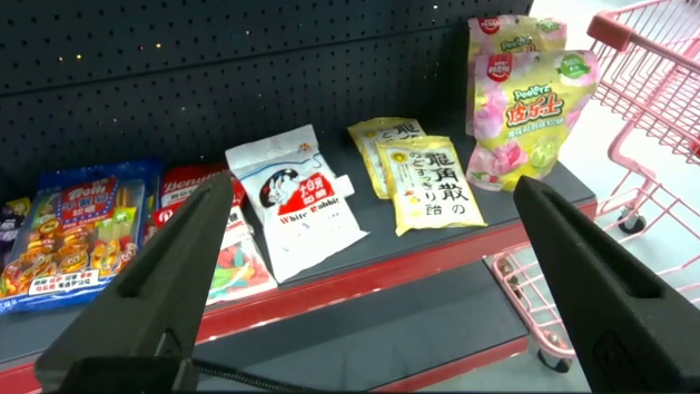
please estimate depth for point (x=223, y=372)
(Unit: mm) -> 752 mm
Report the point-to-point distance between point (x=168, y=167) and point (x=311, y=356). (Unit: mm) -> 486 mm
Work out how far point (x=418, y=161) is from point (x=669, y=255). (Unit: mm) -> 1090 mm
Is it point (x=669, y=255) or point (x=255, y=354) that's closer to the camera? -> Point (x=255, y=354)
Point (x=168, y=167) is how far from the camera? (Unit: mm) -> 620 mm
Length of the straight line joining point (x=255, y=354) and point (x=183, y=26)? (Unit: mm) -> 643 mm
